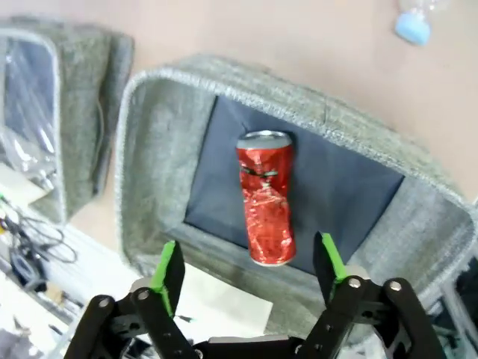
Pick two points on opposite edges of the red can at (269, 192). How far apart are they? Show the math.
True size ≈ 13.2 cm
Edge pixels: (262, 131), (279, 265)
Size in the image = √((279 − 262)² + (265 − 131)²) = 135 px
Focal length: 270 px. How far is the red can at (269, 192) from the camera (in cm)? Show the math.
Depth = focal length × true size ÷ size in the image = 270 × 13.2 ÷ 135 = 26.4 cm
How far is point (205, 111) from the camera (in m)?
0.255
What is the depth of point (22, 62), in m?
0.276
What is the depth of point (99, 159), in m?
0.304
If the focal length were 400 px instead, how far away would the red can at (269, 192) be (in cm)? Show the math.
Depth = focal length × true size ÷ size in the image = 400 × 13.2 ÷ 135 = 39.1 cm
